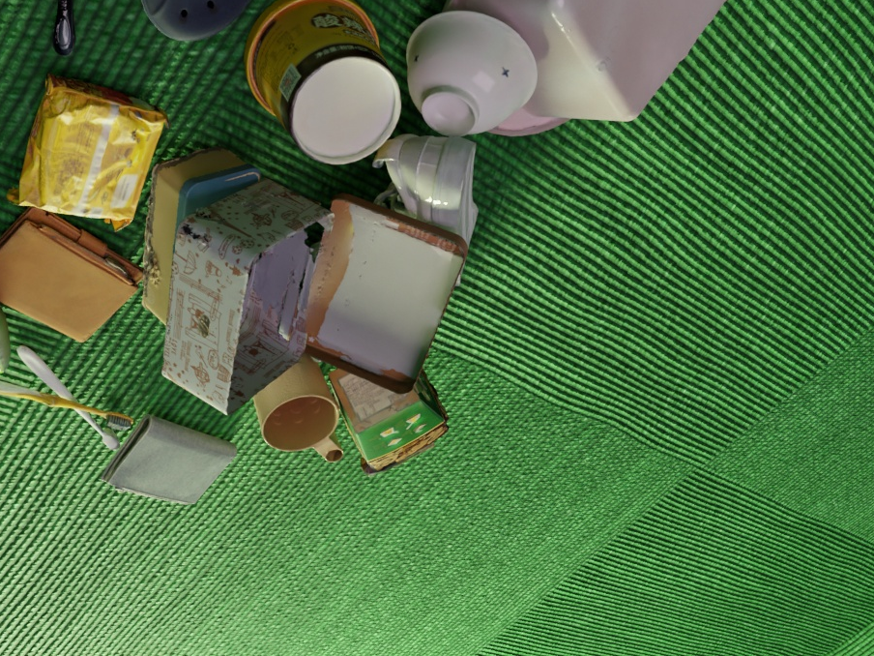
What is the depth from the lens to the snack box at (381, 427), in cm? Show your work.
Edges: (339, 368), (377, 472)
Real size parallel to the image plane ≈ 12.2 cm
Size in the image = √((377 - 339)² + (472 - 368)²) = 111 px
Focal length ≈ 890 px
Depth = focal length × real size / size in the image = 890 × 12.2 / 111 = 97.8 cm
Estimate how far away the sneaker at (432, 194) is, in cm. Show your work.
Edges: (464, 138), (464, 241)
Real size parallel to the image plane ≈ 9.9 cm
Size in the image = 241 - 138 = 103 px
Depth = focal length × real size / size in the image = 890 × 9.9 / 103 = 85.5 cm
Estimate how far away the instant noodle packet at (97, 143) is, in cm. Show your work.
Edges: (105, 86), (62, 214)
Real size parallel to the image plane ≈ 11.6 cm
Size in the image = √((105 - 62)² + (214 - 86)²) = 135 px
Depth = focal length × real size / size in the image = 890 × 11.6 / 135 = 76.5 cm
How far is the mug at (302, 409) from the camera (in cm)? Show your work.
Edges: (302, 356), (302, 450)
Real size parallel to the image plane ≈ 10.3 cm
Size in the image = 450 - 356 = 94 px
Depth = focal length × real size / size in the image = 890 × 10.3 / 94 = 97.5 cm
